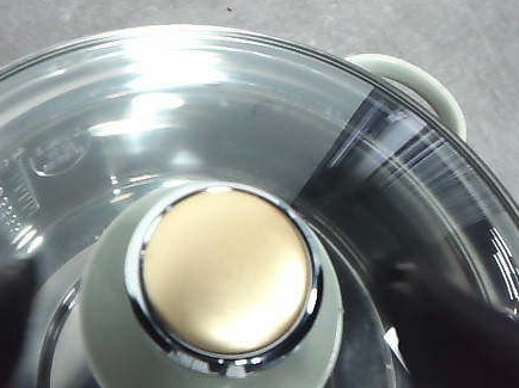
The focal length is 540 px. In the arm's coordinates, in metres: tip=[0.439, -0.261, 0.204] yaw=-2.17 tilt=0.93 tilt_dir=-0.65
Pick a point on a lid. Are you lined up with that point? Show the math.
Lid: pixel (29, 161)
Going straight down, the gripper lands at: (207, 269)
Error right in the picture ≈ -0.068 m
Error up in the picture ≈ 0.070 m
Picture right, in the arm's axes = (cos(yaw), sin(yaw)) = (cos(-2.17), sin(-2.17)) = (-0.564, -0.826)
Picture up, in the arm's axes = (-sin(yaw), cos(yaw)) = (0.826, -0.564)
Move = error right · picture right + error up · picture up = -0.068 · (-0.564, -0.826) + 0.070 · (0.826, -0.564) = (0.096, 0.017) m
Goal = tip + move = (0.439, -0.261) + (0.096, 0.017) = (0.535, -0.244) m
Length of the move = √(0.096² + 0.017²) = 0.097 m
Lined up (within 0.02 m)? 0.097 ≥ 0.02, so no
